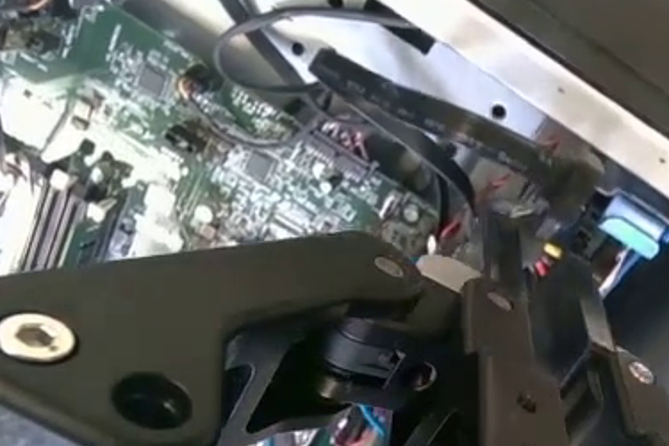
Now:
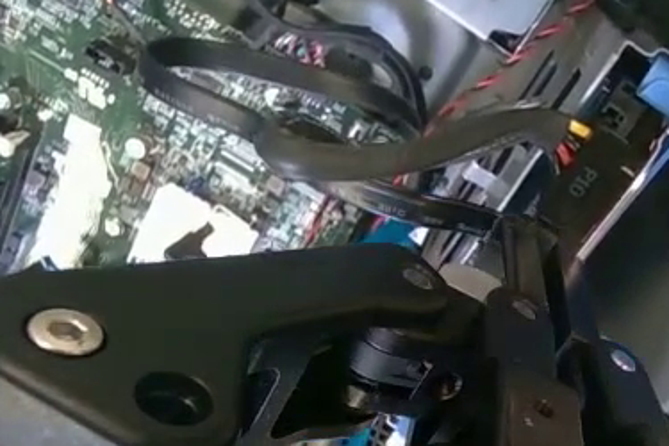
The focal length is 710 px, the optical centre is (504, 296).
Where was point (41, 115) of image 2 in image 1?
[126, 183]
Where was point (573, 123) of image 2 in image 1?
[547, 246]
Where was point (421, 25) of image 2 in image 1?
hidden
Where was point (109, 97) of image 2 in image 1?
[183, 170]
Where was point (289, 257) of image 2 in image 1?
on the gripper
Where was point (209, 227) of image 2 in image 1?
hidden
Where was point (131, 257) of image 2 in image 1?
hidden
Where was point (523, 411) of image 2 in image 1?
on the gripper
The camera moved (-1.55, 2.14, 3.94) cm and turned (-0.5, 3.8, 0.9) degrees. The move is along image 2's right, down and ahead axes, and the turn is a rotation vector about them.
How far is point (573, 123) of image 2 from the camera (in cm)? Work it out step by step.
In image 1: (547, 246)
Lens distortion: small
Without the rotation = (547, 246) rotated by (0.5, -3.8, -0.9) degrees = (499, 240)
Disparity in y = 240 - 123 = 117 px
Pixels from centre = 240 - 296 = -56 px
Depth = (focal length * move down - pixels from centre * move ahead) / disparity = (710 * 2.14 - (-56) * 3.94) / 117 = (1519.4 - (-220.64)) / 117 = 1740.04 / 117 = 14.9 cm
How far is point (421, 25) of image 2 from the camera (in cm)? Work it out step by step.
In image 1: hidden, so can't triangulate
Estimated depth: about 27.9 cm
